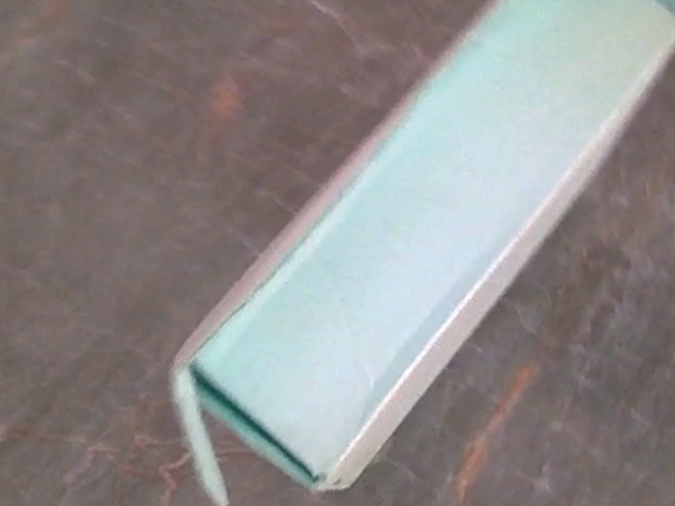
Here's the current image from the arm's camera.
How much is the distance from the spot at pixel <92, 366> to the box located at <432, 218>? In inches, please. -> ~6.6 in
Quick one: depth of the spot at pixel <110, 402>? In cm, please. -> ~26.7 cm
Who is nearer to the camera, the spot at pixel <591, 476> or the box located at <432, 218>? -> the box located at <432, 218>
